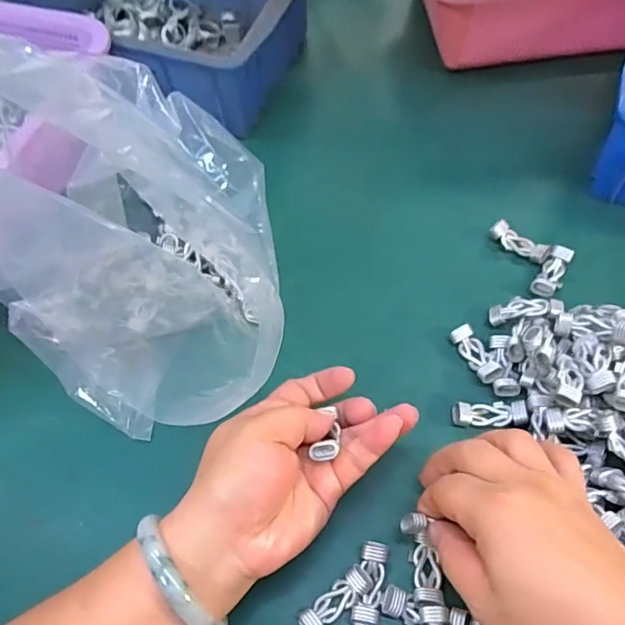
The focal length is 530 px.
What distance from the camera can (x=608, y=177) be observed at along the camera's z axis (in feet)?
1.364

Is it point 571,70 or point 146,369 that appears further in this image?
point 571,70

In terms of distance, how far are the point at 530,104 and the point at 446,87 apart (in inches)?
3.02

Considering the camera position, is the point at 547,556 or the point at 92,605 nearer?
the point at 547,556

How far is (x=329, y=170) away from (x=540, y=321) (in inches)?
8.44

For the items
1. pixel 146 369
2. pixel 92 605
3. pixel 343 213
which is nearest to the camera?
pixel 92 605

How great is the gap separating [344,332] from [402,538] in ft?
0.478

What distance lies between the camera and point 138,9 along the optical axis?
21.50 inches

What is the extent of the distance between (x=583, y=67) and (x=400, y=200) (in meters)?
0.223

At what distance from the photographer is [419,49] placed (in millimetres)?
570

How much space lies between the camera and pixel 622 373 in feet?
1.021

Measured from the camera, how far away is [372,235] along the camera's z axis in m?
0.423

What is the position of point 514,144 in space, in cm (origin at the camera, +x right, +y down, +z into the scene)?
(17.0, -13.6, 48.2)

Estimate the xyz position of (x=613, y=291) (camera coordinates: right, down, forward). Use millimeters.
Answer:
(212, -12, 385)

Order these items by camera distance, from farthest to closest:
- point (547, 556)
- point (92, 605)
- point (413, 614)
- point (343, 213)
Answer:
point (343, 213), point (413, 614), point (92, 605), point (547, 556)

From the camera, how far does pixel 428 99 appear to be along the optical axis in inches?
20.74

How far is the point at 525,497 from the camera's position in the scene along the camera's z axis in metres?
0.214

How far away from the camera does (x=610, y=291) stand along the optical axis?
386 millimetres

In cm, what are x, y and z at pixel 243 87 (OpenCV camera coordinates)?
(-5.6, -17.6, 46.7)

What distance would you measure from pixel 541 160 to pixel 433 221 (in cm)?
11.3

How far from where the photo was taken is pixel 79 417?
0.328m

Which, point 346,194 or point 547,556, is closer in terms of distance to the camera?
point 547,556

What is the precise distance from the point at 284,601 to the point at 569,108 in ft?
1.533
